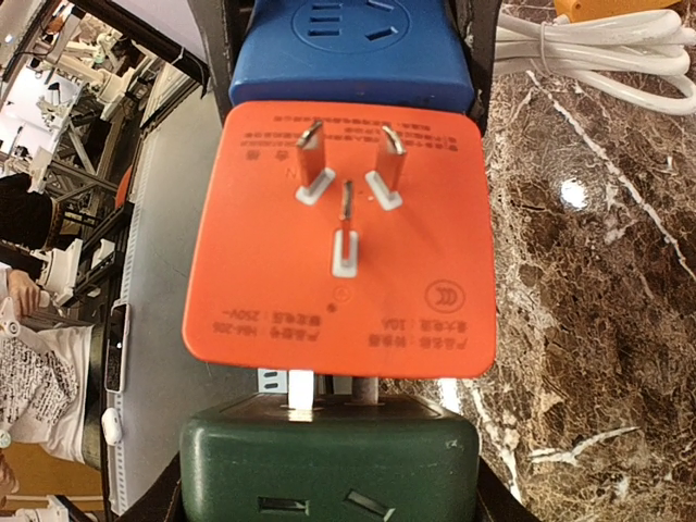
[request] Guess how far the orange cube at (343, 239) is from the lens.
[reply] 6.7 cm.
[request] Under 3 cm from the camera, the green cube at (326, 462)? (yes/no)
[reply] No.
[request] Which is at less depth: the surface at (581, 454) or the surface at (256, 146)?
[reply] The surface at (256, 146).
[request] Estimate depth: the surface at (530, 234).
[reply] 23.6 cm.
[request] From the camera's point of view, is the surface at (141, 212) more than 100 cm away? (yes/no)
[reply] No.
[request] How far into the scene is the surface at (44, 122), counting from the camera?
[reply] 251.8 cm.
[request] Identify the one closer to the camera: the surface at (160, 347) or the surface at (531, 135).
[reply] The surface at (531, 135).
